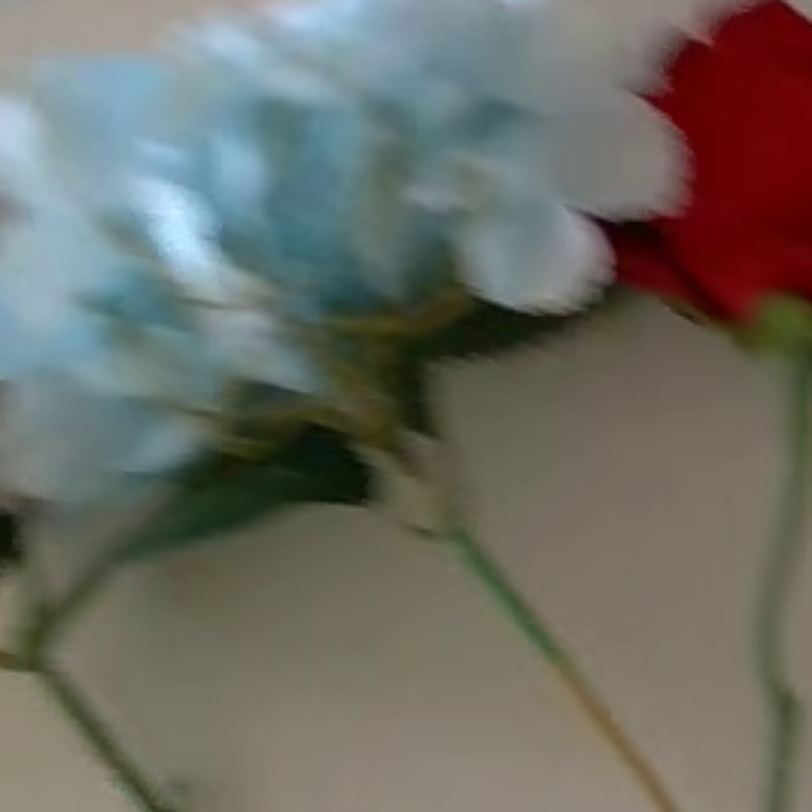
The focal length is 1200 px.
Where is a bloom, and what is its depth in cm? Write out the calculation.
Pixel: (138, 266)
Endpoints: (236, 20), (363, 427)
Apparent size = sqrt((363 - 236)^2 + (427 - 20)^2) = 426 px
Physical size ≈ 8.6 cm
Depth = focal length * physical size / apparent size = 1200 * 8.6 / 426 = 24.2 cm
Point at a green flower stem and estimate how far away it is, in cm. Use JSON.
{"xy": [783, 713], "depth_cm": 27.1}
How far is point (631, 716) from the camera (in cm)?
28.0
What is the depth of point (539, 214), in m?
0.214
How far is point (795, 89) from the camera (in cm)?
20.9
